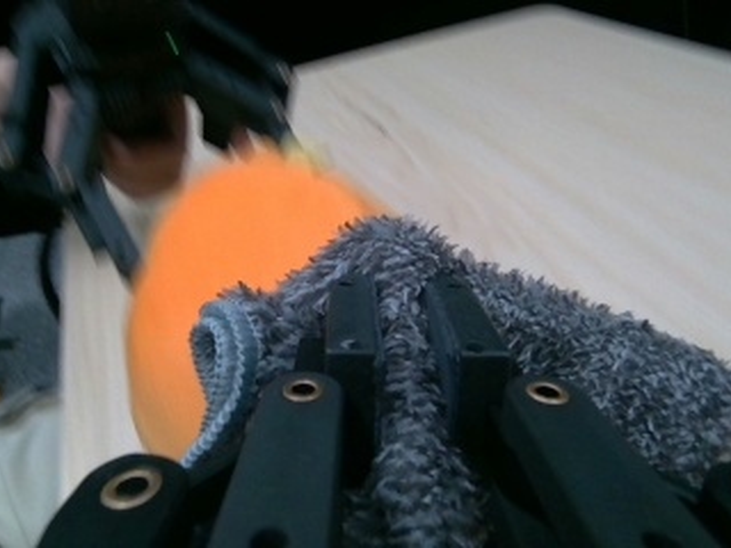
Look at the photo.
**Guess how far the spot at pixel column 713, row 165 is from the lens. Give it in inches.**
13.5 in.

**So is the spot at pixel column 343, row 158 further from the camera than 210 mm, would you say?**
Yes.

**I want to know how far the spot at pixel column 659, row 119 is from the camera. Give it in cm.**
40.1 cm.

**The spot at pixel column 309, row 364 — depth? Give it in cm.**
8.1 cm.

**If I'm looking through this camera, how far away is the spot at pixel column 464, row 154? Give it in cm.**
38.6 cm.

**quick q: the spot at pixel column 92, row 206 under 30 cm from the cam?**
Yes.

